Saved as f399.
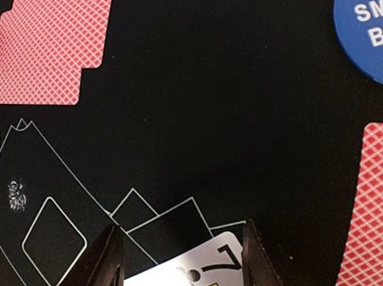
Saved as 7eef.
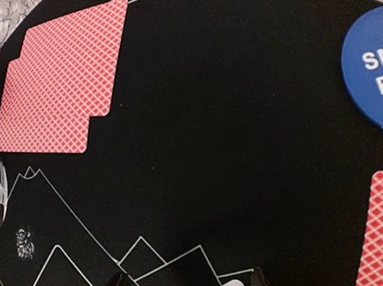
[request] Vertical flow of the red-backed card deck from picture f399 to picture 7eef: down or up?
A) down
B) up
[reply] A
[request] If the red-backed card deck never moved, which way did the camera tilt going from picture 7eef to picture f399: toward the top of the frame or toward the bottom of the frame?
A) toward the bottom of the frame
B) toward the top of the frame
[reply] A
